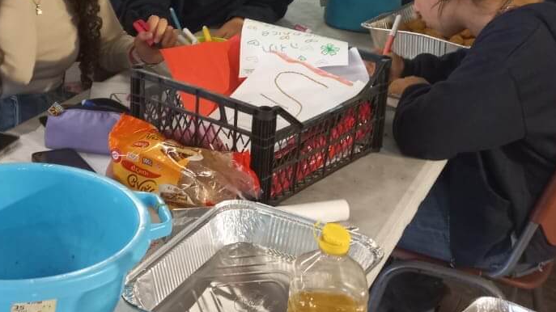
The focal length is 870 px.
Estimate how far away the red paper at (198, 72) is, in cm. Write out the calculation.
Opposite edges: (202, 41), (203, 115)
Real span ≈ 16.7 cm
Apparent span = sqrt((203 - 202)^2 + (115 - 41)^2) = 74 px
Depth = focal length * real span / apparent span = 870 * 16.7 / 74 = 196.3 cm
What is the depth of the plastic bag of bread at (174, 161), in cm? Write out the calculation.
Opposite edges: (108, 137), (258, 195)
Real span ≈ 31.0 cm
Apparent span = sqrt((258 - 108)^2 + (195 - 137)^2) = 161 px
Depth = focal length * real span / apparent span = 870 * 31.0 / 161 = 167.5 cm
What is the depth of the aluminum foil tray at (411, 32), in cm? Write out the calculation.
Opposite edges: (371, 47), (471, 39)
Real span ≈ 29.2 cm
Apparent span = sqrt((471 - 371)^2 + (47 - 39)^2) = 100 px
Depth = focal length * real span / apparent span = 870 * 29.2 / 100 = 254.0 cm
